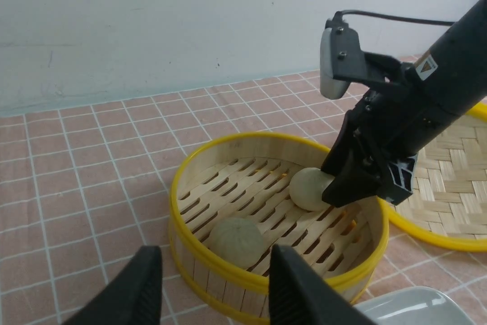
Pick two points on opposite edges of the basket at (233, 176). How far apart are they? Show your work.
Real span ≈ 20.9 cm
Edges: (169, 228), (388, 228)
Apparent span = 388 − 169 = 219 px
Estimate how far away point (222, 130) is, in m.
0.622
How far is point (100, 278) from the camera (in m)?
0.406
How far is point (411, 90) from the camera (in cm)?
32.8
